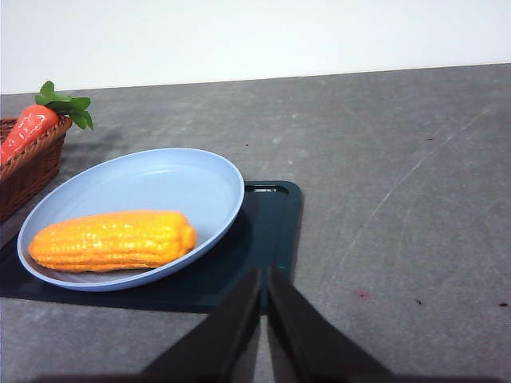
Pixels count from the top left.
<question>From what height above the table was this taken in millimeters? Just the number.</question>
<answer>209</answer>
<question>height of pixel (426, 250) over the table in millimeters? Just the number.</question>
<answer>0</answer>
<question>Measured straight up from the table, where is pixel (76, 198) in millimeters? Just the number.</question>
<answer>18</answer>
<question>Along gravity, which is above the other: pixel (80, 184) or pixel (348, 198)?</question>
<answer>pixel (80, 184)</answer>
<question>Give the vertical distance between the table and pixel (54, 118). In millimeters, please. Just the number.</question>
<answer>69</answer>
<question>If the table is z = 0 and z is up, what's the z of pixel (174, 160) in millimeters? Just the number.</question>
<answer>24</answer>
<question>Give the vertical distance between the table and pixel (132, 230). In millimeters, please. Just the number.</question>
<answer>48</answer>
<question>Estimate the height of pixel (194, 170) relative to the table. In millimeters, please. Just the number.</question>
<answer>17</answer>
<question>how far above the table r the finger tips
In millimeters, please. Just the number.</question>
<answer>118</answer>
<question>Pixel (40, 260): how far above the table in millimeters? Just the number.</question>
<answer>31</answer>
